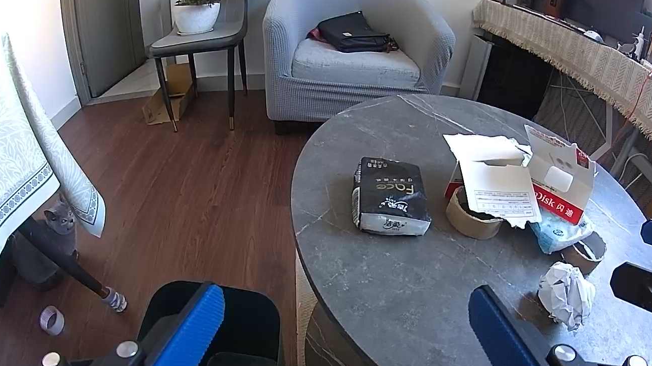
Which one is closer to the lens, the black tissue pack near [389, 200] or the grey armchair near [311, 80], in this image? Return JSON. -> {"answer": "black tissue pack"}
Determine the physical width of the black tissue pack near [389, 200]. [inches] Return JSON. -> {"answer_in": 2}
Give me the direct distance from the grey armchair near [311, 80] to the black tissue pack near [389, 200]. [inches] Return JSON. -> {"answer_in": 37}
